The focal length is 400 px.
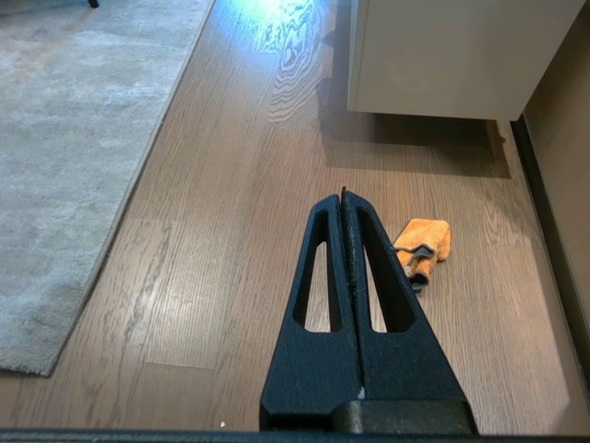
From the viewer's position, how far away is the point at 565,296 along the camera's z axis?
71.6 centimetres

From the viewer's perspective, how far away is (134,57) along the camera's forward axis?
1168 millimetres

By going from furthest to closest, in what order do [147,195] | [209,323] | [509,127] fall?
[509,127] > [147,195] > [209,323]

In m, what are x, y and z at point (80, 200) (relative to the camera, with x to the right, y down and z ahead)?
(-0.478, -0.047, 0.875)

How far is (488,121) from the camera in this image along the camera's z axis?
101.6 cm

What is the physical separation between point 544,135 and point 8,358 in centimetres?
112.4

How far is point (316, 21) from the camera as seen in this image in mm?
1272

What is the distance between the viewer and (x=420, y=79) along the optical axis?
788mm

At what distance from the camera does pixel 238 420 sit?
626 mm

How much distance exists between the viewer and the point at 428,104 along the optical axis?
2.747 feet

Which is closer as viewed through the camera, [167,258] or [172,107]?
[167,258]

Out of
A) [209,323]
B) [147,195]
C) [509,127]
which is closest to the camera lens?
[209,323]

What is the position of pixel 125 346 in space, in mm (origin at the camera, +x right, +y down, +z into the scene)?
(-303, 221, 701)

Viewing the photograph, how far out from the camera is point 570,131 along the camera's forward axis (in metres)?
0.741

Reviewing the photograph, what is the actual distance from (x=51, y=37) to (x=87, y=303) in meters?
0.946

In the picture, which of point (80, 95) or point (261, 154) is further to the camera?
point (80, 95)

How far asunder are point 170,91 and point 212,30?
0.309 meters

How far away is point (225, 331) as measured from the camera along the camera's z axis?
0.709 m

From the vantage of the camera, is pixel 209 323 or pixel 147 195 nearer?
pixel 209 323

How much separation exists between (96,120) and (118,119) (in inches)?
2.26

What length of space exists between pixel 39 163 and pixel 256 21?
30.62 inches

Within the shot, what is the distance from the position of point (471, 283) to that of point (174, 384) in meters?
0.576

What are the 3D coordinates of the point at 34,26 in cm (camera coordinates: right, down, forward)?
(-83.6, -62.4, 126.3)
